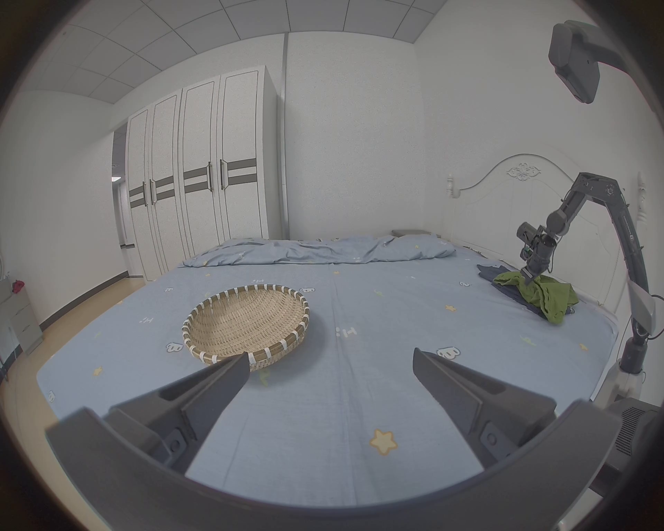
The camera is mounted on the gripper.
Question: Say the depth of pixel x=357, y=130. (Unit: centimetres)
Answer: 158.9 centimetres.

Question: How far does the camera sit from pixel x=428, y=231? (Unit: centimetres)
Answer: 185.5 centimetres.

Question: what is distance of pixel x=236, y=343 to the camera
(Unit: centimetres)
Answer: 35.4 centimetres.

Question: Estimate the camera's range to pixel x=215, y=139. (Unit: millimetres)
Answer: 1077 millimetres.

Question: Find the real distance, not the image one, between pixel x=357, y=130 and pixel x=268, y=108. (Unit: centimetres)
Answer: 90.2 centimetres.

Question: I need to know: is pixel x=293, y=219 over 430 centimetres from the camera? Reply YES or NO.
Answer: NO.

